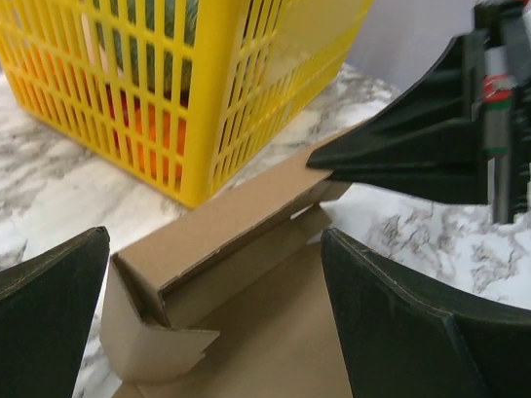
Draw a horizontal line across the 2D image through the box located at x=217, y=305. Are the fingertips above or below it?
above
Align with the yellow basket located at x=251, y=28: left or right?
right
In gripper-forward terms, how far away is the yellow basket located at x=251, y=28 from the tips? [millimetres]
about 154 mm
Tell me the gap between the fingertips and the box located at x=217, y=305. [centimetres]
about 16.5 cm
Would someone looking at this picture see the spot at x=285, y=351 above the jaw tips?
no
